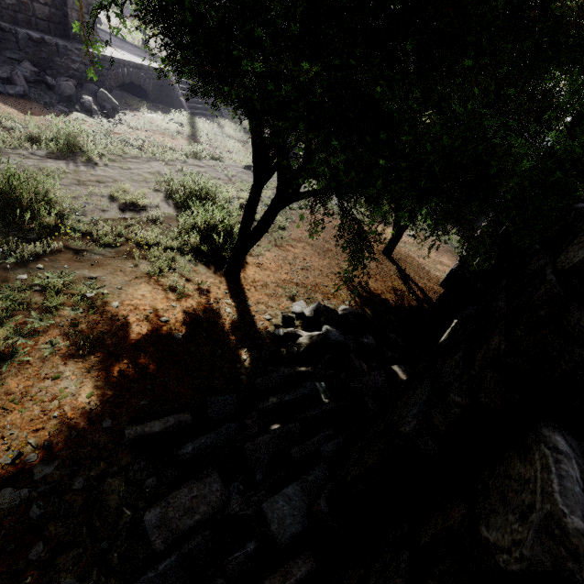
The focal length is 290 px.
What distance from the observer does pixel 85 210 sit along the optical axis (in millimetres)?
6191

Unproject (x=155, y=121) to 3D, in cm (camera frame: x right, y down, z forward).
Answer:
(-582, -731, 1255)

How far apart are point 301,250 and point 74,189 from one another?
5.69 metres

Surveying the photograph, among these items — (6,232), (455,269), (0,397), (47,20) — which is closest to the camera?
(0,397)

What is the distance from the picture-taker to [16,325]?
3.78m

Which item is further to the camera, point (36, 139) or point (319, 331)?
point (36, 139)

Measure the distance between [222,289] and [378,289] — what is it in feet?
15.6

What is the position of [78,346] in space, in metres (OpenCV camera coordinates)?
(-2.81, 0.71, 3.87)

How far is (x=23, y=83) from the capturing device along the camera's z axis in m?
9.93

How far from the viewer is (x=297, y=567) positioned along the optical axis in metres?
2.43

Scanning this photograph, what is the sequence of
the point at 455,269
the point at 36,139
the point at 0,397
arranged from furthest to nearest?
the point at 455,269 > the point at 36,139 > the point at 0,397

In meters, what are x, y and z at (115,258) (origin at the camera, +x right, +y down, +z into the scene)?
(-3.27, -0.64, 5.47)

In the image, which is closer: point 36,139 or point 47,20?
point 36,139

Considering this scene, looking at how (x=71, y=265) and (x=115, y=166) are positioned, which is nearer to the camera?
(x=71, y=265)

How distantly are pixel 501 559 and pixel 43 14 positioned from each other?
61.5 ft

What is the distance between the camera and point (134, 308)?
4.70 metres

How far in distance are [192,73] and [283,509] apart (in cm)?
491

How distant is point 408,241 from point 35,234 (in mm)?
13240

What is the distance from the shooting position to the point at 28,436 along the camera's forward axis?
294cm

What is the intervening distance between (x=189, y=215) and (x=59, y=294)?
12.2 ft

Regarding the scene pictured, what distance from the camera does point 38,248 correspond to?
482 cm

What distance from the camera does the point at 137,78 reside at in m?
13.9

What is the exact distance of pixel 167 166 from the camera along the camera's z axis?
9.74 metres
